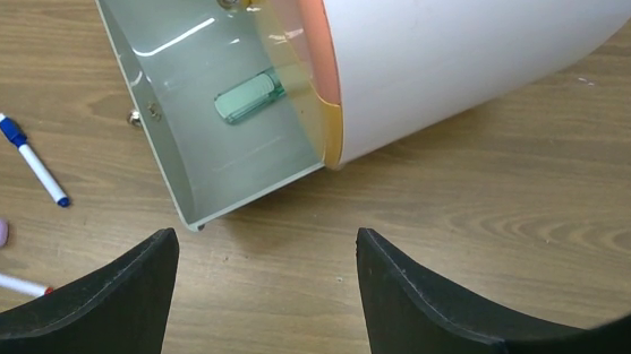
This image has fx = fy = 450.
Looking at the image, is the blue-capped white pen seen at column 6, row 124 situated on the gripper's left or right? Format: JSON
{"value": "left"}
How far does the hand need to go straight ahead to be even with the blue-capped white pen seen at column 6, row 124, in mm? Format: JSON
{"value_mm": 215}
